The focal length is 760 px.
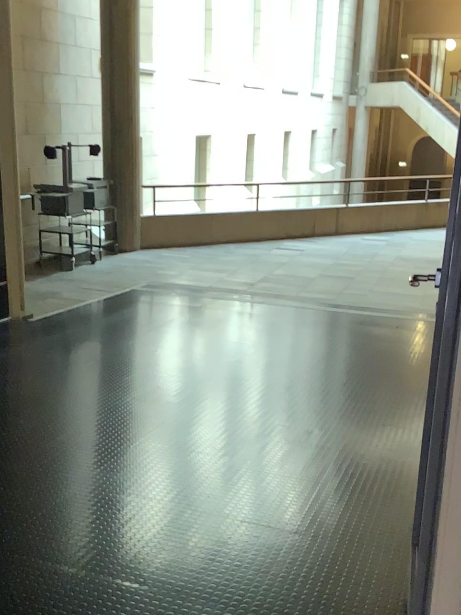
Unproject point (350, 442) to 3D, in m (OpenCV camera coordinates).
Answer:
(0.63, 0.71, 4.02)

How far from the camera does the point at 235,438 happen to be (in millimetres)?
4035

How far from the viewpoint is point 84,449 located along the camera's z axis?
3.81 m

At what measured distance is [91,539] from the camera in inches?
115

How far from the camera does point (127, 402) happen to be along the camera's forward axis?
14.7 feet

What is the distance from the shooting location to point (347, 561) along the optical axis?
2855mm

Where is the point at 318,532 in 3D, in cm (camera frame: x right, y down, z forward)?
(36, 91, 308)

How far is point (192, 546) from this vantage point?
292 centimetres

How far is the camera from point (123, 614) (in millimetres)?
2438

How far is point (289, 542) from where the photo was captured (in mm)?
2989

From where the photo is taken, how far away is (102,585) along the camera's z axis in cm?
260
